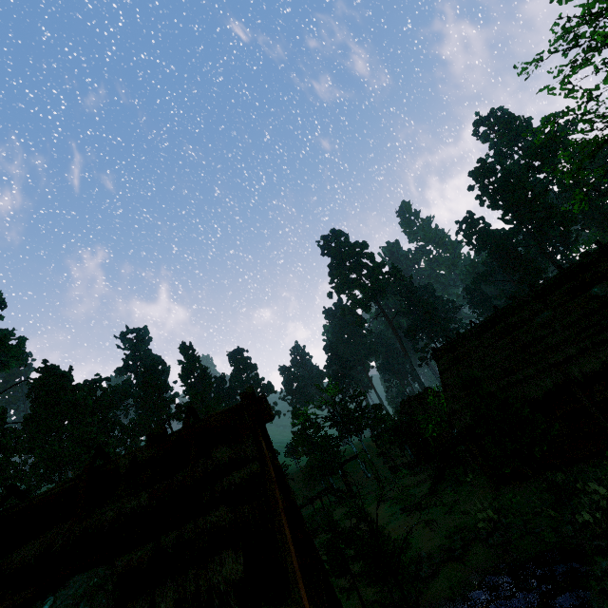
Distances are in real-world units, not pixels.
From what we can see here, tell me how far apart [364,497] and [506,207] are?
61289 mm

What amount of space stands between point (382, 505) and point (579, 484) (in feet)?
47.6

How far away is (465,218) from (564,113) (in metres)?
70.2

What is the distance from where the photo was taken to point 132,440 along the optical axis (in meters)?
52.0

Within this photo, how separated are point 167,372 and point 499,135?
92653 mm

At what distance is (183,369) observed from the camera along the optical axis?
212ft

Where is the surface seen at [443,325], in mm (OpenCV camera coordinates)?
(32848, 5045, 71750)

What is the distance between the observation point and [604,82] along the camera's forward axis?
9.41 m

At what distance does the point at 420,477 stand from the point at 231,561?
2815 cm

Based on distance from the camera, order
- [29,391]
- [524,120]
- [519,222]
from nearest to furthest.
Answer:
[29,391], [519,222], [524,120]

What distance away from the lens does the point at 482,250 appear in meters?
70.4

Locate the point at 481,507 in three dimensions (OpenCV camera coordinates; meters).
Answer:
(8.19, 9.42, 14.05)

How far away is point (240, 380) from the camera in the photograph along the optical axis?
73.3 m

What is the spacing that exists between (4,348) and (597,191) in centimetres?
10912

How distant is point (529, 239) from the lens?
72.6 m

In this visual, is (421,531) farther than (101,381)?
No

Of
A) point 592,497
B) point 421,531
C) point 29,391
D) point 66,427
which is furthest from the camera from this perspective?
point 29,391

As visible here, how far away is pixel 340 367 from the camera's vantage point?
7650 cm

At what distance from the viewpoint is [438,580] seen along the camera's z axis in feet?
40.7

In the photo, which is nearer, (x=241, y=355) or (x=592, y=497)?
(x=592, y=497)

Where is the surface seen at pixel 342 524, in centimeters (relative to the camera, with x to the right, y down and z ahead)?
(302, 1734, 2386)

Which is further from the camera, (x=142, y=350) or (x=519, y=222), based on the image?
(x=142, y=350)

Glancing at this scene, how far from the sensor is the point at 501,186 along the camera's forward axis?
6488 cm
